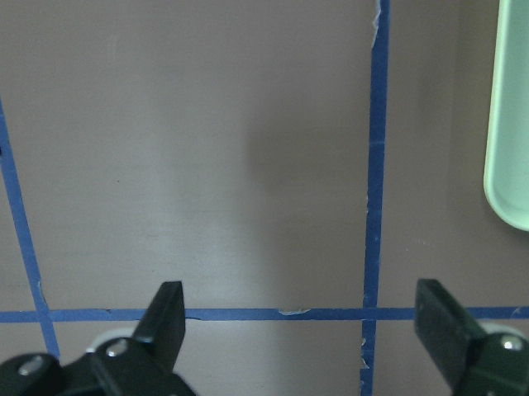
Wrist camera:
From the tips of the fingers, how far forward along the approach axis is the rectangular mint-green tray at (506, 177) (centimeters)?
approx. 8.6 centimeters
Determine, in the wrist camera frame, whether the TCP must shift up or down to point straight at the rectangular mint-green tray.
up
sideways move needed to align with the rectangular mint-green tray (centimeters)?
12.9 centimeters right
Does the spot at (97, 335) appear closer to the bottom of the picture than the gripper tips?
yes
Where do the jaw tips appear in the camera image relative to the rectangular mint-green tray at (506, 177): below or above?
below
